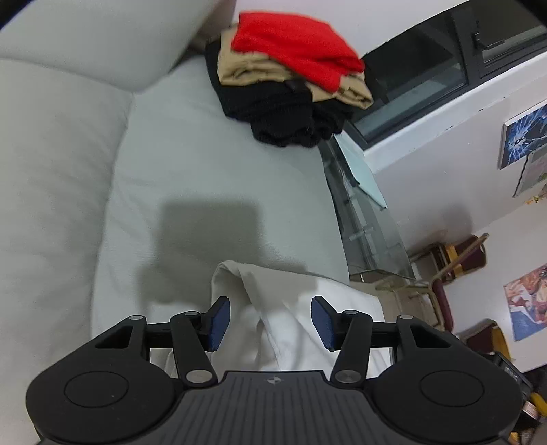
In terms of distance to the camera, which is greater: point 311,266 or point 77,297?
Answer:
Point 311,266.
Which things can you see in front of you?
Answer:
A pile of folded cloths, a loose pale cloth, a pale grey padded surface, a glass-topped table, wall pictures and your black gripper
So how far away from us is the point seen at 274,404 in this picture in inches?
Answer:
2.0 in.
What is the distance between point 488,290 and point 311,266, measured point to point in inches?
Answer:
114.9 in.
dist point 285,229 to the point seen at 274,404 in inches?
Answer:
8.4 in.
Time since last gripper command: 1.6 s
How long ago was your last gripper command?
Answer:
My last gripper command was 1.6 s ago.
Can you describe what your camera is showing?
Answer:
In a tilted view of a room, a black gripper is at a rumpled pale cloth on a light grey padded surface, with a stack of folded red, tan and black cloths beyond it and a glass-topped table to the side.
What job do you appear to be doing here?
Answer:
Probably folding and stacking cloths
